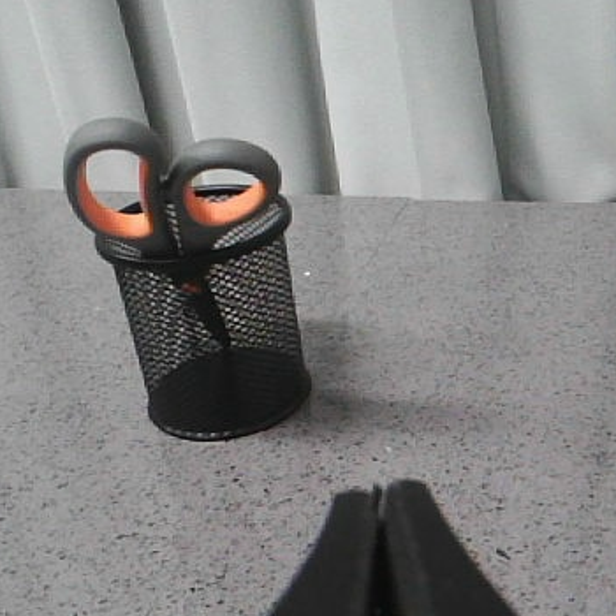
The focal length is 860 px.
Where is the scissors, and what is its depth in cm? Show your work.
Pixel: (176, 220)
Edge pixels: (64, 175), (258, 212)
Apparent size = √((258 − 64)² + (212 − 175)²) = 197 px
Real size ≈ 7.1 cm
Depth = focal length × real size ÷ apparent size = 860 × 7.1 ÷ 197 = 31.0 cm
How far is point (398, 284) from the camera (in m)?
0.537
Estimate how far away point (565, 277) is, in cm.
52.8
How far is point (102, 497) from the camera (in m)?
0.377
